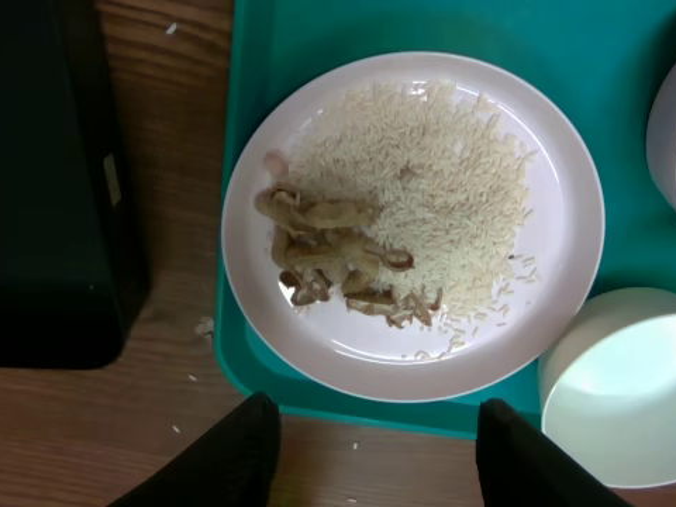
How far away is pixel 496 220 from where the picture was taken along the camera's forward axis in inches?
8.73

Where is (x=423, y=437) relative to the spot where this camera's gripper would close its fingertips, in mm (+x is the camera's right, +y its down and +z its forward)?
(50, 90, 208)

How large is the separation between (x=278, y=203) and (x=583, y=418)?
8.72 inches

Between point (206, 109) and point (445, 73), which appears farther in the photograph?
point (206, 109)

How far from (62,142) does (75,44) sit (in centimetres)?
6.0

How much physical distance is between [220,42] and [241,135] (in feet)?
0.137

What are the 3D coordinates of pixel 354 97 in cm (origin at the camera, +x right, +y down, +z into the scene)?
(0.8, -7.0, 20.6)

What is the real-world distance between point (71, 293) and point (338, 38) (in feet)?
0.667

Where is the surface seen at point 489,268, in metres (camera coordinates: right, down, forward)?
(0.080, 0.008, 0.234)

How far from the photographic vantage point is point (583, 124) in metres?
0.210

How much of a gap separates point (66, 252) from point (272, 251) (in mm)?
116

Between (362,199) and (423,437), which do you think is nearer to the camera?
(362,199)

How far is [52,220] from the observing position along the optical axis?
253mm

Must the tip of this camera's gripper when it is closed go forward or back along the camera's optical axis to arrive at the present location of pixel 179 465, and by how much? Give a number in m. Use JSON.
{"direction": "back", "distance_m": 0.029}

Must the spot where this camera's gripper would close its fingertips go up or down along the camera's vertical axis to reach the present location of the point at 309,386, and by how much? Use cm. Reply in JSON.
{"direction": "down", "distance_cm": 4.8}

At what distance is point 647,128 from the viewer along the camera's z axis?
0.207 metres

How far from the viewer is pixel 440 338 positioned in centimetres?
25.9

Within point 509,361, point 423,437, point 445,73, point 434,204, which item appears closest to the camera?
point 445,73

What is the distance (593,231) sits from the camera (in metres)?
0.211

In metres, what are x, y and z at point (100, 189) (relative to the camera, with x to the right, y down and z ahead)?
(-0.102, -0.028, 0.207)

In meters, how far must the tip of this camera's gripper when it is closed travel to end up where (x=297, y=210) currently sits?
0.139

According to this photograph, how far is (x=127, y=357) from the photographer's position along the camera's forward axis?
29.0cm

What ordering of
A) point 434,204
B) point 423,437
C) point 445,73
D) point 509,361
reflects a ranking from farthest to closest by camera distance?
point 423,437, point 509,361, point 434,204, point 445,73

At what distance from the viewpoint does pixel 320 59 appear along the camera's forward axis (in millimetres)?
208

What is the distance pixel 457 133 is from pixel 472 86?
0.83 inches

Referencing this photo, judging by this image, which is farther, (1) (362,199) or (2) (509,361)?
(2) (509,361)

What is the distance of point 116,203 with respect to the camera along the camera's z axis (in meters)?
0.223
